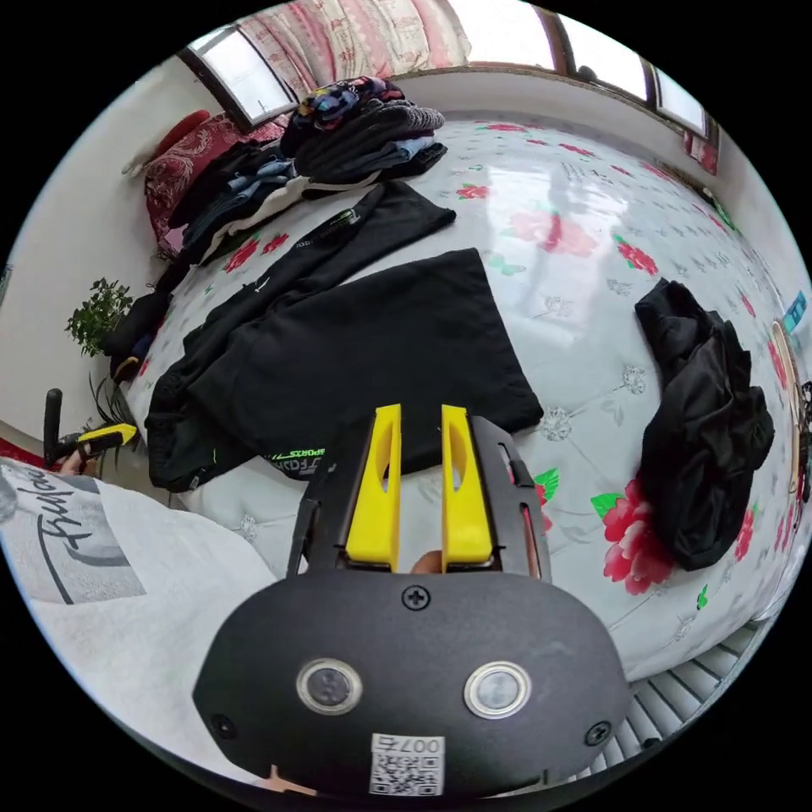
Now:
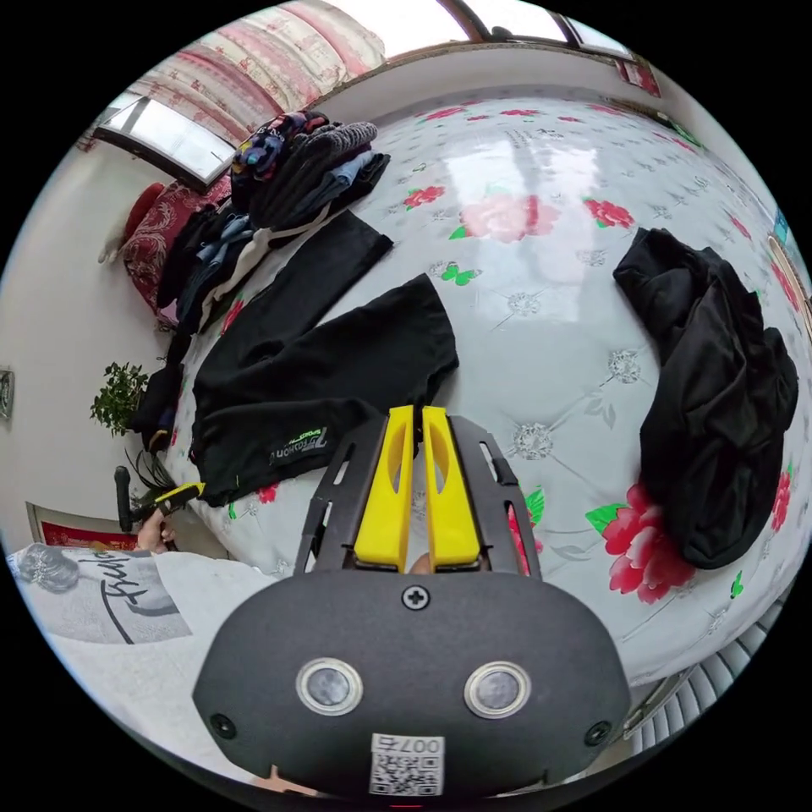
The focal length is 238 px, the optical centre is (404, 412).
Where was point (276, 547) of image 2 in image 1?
[243, 500]
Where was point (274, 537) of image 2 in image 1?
[245, 487]
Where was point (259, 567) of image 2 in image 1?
[220, 523]
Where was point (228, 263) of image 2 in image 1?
[255, 201]
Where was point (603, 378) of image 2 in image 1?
[617, 384]
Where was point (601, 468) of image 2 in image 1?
[608, 459]
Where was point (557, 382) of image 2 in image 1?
[580, 377]
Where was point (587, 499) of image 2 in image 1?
[593, 485]
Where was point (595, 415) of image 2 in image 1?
[607, 413]
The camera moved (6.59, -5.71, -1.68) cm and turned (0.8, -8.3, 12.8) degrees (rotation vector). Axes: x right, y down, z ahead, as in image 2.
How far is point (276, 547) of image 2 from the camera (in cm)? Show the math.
In image 1: (243, 500)
Lens distortion: too large to triangulate
Depth ~ 35.6 cm
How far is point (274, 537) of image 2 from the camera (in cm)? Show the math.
In image 1: (245, 487)
Lens distortion: too large to triangulate
Depth ~ 36.2 cm
